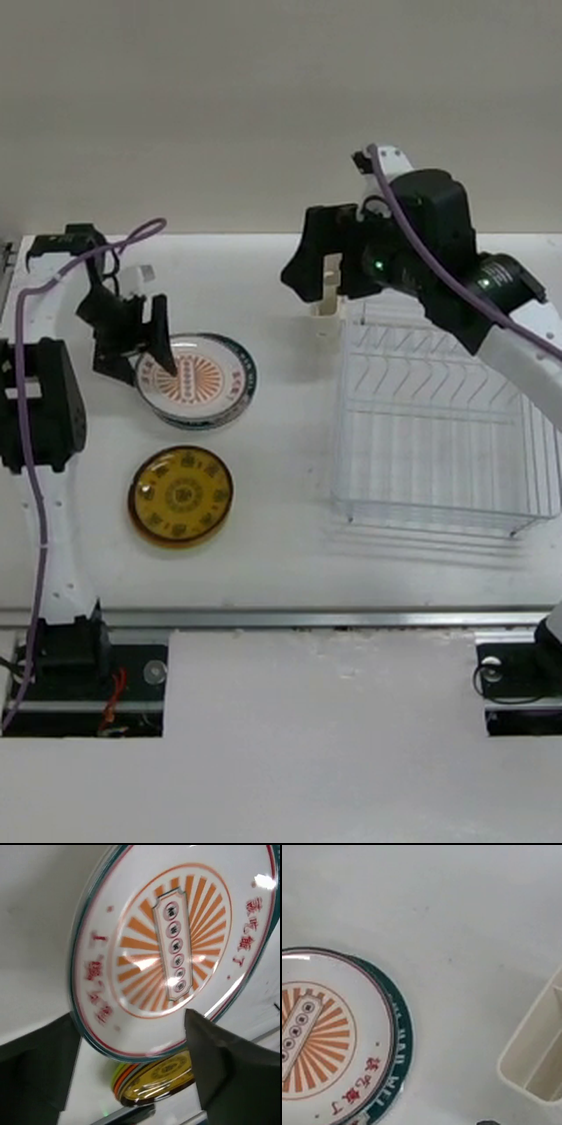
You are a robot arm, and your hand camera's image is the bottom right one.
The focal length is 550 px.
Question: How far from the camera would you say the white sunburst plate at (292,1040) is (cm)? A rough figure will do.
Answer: Roughly 49 centimetres.

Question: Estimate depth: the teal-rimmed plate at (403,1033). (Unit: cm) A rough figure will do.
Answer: Maybe 47 centimetres.

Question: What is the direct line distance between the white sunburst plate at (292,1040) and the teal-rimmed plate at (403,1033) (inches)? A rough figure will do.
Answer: Estimated: 4 inches.

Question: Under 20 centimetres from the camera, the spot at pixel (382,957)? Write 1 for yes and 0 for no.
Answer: 0

